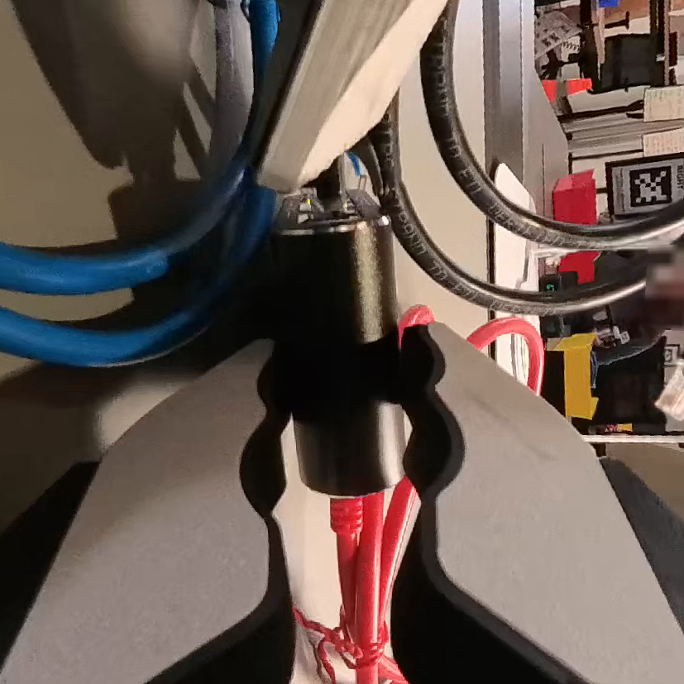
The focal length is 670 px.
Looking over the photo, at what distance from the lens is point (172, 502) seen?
8.5 centimetres

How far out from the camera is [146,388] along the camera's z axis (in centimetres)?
13.2

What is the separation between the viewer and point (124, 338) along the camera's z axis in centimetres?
11.4

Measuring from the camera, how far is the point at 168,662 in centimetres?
6.5

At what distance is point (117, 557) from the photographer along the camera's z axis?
77 millimetres

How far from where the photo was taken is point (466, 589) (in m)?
0.072

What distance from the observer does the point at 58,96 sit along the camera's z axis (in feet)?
0.380

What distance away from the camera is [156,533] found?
0.264 ft

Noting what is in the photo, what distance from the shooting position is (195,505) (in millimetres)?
85
